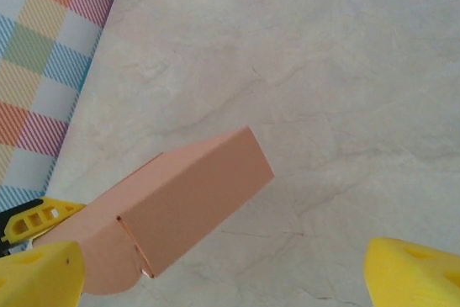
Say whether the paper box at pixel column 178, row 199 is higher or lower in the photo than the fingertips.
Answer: The paper box at pixel column 178, row 199 is higher in the photo.
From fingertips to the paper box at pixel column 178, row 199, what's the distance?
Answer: My estimate: 9.4 cm.
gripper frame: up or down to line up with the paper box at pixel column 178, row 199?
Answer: It's down in the gripper's frame.
